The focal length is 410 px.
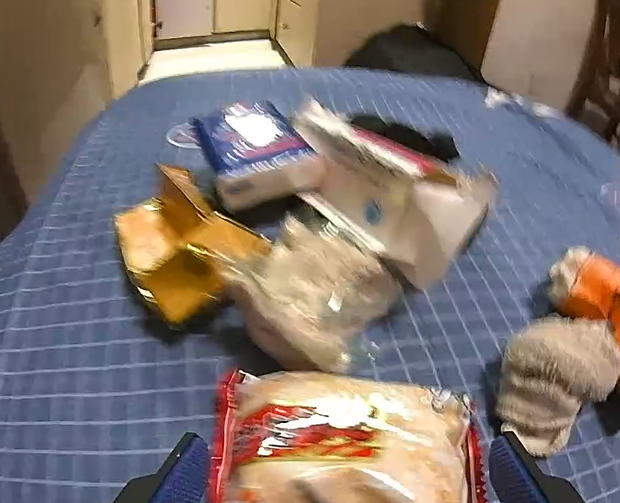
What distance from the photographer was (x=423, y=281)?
0.18 meters

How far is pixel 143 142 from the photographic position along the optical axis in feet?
1.08

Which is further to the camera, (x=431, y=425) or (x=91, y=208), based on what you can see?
(x=91, y=208)

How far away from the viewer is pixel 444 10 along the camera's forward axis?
4.626ft

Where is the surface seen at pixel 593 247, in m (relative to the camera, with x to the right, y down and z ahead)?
(0.220, -0.013, 0.261)

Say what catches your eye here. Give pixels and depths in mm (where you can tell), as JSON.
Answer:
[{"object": "blue box", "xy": [253, 156], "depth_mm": 224}, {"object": "white carton", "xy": [417, 208], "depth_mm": 178}, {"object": "blue star-print tablecloth", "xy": [23, 340], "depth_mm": 181}, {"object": "gold wrapper", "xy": [180, 254], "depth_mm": 180}, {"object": "clear plastic bag", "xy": [318, 294]}, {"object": "red-edged snack packet", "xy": [345, 484], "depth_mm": 101}]

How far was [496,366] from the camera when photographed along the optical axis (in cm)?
18.0

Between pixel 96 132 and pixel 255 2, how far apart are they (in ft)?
9.25

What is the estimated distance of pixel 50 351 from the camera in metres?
0.18

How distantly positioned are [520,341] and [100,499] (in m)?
0.19

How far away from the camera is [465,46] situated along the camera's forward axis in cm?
138.7

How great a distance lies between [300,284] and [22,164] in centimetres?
77.9

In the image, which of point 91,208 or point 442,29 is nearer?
point 91,208

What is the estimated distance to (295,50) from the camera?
1926 mm

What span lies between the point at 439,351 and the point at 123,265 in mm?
182

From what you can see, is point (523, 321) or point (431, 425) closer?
point (431, 425)

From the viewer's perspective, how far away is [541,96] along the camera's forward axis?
1496mm

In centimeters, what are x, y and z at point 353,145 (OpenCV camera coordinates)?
(2.2, -5.8, 21.3)
